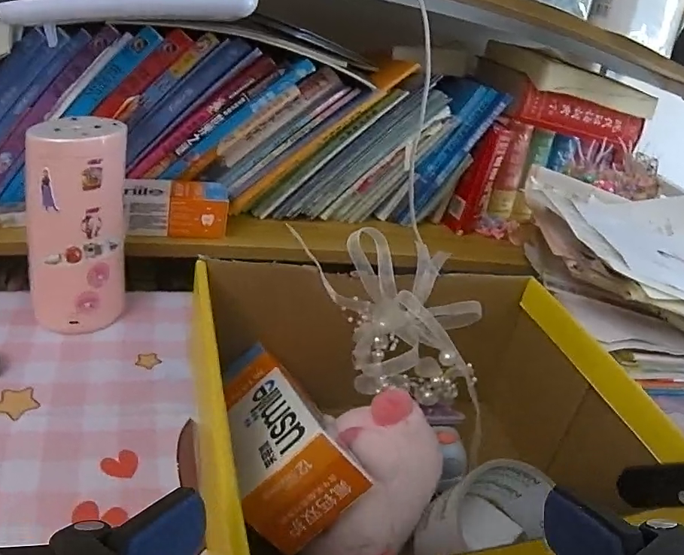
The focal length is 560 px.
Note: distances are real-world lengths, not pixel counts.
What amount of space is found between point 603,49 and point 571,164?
0.163 meters

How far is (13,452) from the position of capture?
0.308 metres

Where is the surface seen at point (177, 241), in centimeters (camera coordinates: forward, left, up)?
(52.6, 15.7, 3.7)

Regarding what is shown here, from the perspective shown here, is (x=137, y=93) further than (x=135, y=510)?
Yes

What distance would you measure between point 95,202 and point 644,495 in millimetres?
398

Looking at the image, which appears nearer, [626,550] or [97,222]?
[626,550]

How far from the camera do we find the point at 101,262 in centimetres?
42.0

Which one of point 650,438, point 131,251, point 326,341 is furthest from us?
point 131,251

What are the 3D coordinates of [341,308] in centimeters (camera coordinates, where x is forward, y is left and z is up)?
(36.2, 0.1, -2.0)

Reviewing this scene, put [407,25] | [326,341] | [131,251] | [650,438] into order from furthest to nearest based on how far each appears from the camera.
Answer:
[407,25] → [131,251] → [326,341] → [650,438]

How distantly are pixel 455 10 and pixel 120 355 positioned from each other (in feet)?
1.588

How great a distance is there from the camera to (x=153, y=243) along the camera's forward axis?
20.25 inches

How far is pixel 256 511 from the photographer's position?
0.732ft

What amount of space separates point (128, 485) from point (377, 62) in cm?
51.4

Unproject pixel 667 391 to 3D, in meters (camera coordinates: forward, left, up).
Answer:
(0.511, -0.342, -0.111)

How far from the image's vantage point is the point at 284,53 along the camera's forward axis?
20.94 inches

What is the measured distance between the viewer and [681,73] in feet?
1.829

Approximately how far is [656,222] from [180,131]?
57.9 cm

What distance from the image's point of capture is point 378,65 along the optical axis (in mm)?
610

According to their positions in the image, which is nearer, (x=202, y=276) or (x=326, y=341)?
(x=202, y=276)

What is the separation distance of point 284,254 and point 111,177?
20.5 cm

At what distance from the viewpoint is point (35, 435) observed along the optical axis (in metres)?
0.325

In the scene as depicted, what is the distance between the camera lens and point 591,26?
0.506 meters
